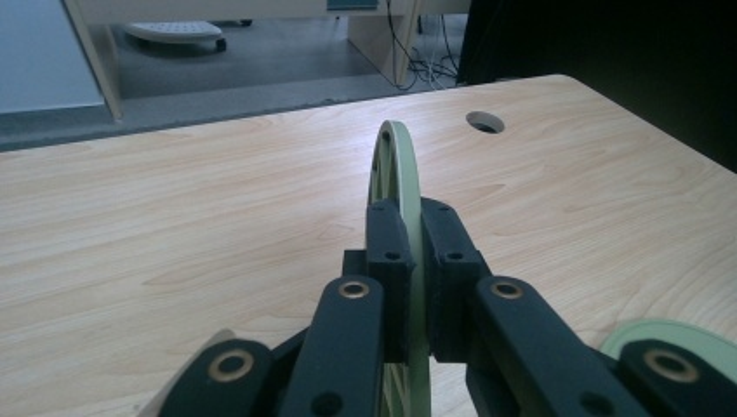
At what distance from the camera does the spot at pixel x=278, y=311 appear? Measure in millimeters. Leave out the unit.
254
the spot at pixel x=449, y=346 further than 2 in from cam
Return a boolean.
true
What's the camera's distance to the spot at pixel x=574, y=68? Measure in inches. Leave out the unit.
44
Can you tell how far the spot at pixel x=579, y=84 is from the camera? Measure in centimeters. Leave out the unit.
59
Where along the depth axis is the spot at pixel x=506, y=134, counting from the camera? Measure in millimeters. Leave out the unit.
456
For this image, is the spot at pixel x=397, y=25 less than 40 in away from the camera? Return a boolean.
false
